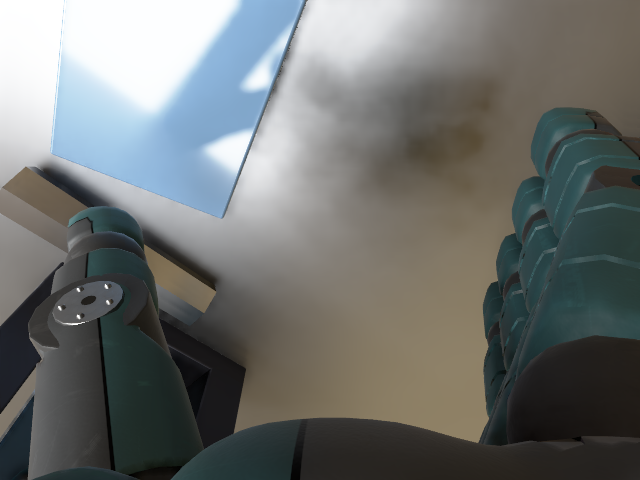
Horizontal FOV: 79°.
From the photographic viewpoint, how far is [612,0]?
19.7 centimetres

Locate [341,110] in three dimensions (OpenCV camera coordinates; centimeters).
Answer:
(1.3, -7.7, 22.8)

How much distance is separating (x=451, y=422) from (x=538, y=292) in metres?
0.340

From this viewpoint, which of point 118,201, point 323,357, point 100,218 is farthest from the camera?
point 323,357

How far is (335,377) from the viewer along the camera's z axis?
361 millimetres

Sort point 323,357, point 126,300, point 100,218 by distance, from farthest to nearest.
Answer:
point 323,357
point 100,218
point 126,300

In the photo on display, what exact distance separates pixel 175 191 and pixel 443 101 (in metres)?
0.174

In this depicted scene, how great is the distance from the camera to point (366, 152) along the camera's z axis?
0.793ft

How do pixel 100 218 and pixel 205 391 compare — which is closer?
pixel 100 218

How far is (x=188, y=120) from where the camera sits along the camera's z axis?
0.732ft

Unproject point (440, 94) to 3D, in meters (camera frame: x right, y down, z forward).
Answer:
(0.070, -0.084, 0.223)

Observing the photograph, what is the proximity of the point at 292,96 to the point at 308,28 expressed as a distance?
0.118 feet

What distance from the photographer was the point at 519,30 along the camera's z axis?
205 millimetres

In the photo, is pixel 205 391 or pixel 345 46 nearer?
pixel 345 46

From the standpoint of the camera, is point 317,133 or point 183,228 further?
point 183,228

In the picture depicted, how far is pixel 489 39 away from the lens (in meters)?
0.207

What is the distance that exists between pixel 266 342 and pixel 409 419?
180 millimetres

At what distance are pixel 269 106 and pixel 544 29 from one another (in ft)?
0.506

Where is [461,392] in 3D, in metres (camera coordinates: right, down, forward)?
(0.137, 0.148, 0.373)

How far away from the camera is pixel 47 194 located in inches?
9.20

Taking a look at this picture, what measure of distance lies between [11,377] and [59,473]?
0.738 ft

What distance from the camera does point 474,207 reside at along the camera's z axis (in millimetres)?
263

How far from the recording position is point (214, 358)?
333mm
